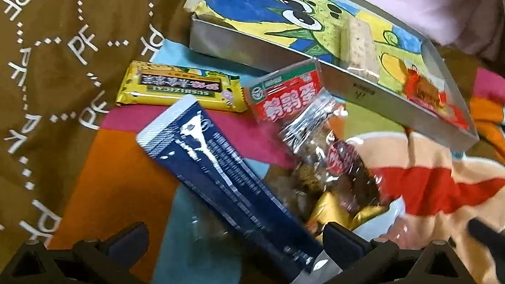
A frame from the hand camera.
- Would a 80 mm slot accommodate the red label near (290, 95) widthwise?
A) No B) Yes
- B) Yes
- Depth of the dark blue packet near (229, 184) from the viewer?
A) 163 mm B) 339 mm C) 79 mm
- A) 163 mm
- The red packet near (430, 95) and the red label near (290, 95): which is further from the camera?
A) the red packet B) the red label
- A) the red packet
